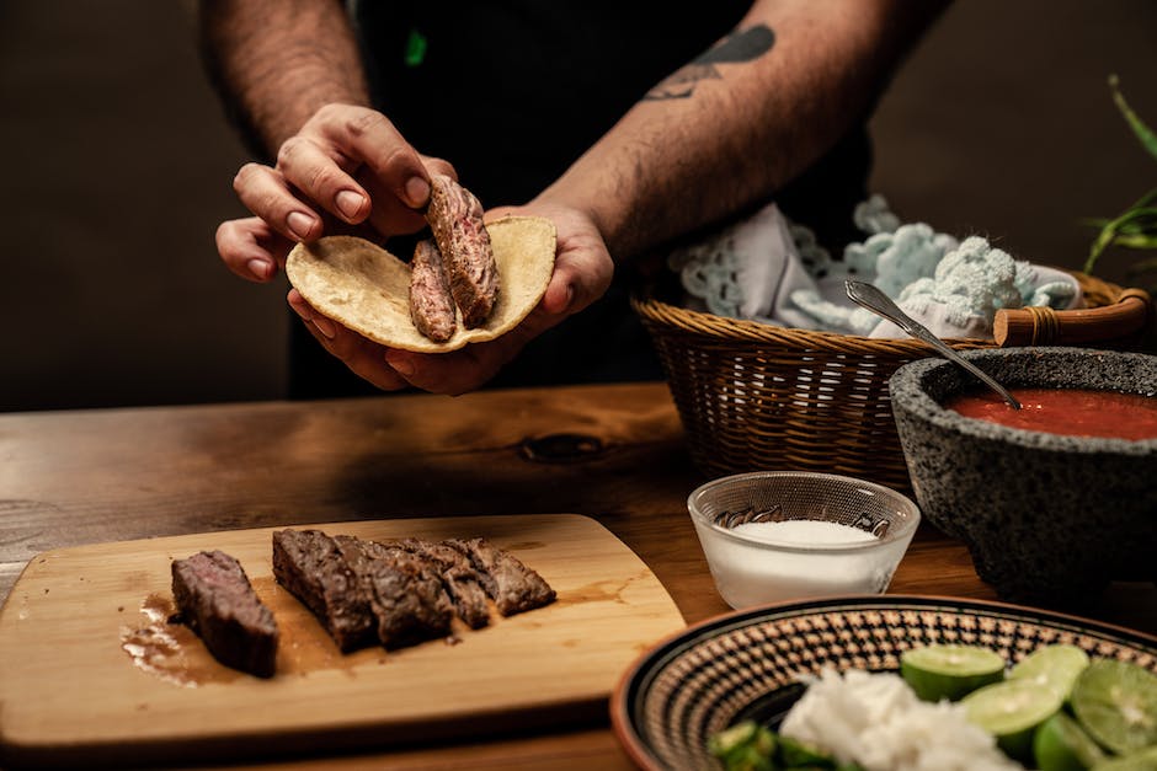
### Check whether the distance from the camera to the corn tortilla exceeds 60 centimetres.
yes

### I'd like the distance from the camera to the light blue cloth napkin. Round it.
Around 93 centimetres.

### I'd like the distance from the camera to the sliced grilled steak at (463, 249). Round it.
About 87 centimetres.

